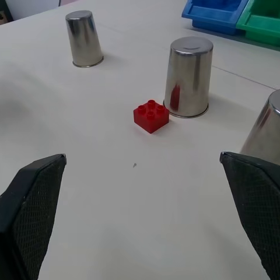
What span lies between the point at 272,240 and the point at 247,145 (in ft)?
0.549

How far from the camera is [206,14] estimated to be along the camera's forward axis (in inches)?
18.44

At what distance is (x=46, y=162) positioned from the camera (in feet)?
0.275

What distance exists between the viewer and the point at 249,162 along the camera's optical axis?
8.7cm

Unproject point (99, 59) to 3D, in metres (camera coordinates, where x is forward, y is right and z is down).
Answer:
(0.432, -0.077, -0.152)

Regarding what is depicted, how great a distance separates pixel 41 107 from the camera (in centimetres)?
33.3

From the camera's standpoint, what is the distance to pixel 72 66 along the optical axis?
429mm

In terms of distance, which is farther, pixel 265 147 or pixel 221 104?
pixel 221 104

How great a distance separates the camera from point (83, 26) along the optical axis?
1.255 ft

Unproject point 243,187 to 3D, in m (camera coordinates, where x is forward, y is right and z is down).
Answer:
(0.089, 0.038, 0.018)

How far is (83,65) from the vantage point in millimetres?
421

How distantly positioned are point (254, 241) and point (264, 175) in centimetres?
2.3

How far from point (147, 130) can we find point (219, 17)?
315 mm

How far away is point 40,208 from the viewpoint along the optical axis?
70mm

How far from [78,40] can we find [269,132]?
0.335 meters

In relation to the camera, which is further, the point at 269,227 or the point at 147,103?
the point at 147,103

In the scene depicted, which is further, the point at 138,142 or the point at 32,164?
the point at 138,142
